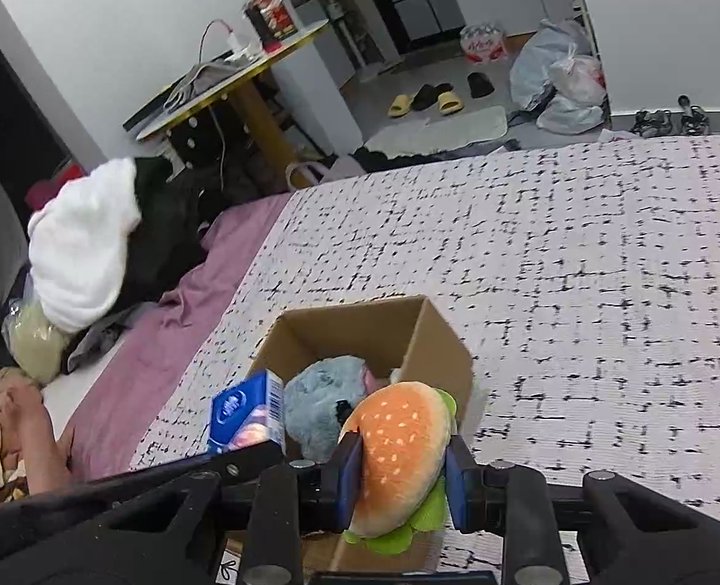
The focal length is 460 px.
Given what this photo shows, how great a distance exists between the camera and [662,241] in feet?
1.265

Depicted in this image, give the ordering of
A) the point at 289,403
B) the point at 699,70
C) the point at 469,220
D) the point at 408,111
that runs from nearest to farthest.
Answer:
1. the point at 289,403
2. the point at 469,220
3. the point at 699,70
4. the point at 408,111

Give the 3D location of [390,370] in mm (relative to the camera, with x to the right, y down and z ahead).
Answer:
(26, 67, 399)

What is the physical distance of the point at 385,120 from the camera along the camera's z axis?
87.32 inches

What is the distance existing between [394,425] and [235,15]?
6.115ft

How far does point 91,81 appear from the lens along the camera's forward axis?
1.412 metres

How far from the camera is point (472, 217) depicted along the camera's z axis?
1.820 feet

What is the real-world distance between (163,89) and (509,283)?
5.298ft

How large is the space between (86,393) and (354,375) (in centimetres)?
65.9

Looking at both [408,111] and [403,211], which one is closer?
[403,211]

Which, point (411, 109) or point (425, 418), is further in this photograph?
point (411, 109)

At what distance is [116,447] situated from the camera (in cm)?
57.3

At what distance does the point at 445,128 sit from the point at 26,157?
238.1 cm

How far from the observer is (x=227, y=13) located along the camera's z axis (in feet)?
5.017

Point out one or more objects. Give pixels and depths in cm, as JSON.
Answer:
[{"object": "soft hamburger toy", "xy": [400, 445], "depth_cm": 12.7}, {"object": "box", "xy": [440, 340], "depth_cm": 31.4}, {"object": "patterned bed cover", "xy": [669, 309], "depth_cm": 33.1}]

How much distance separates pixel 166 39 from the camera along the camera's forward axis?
1567mm

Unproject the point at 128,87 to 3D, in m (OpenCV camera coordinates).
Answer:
(-0.919, -0.815, 1.528)

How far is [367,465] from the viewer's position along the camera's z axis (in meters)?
0.126
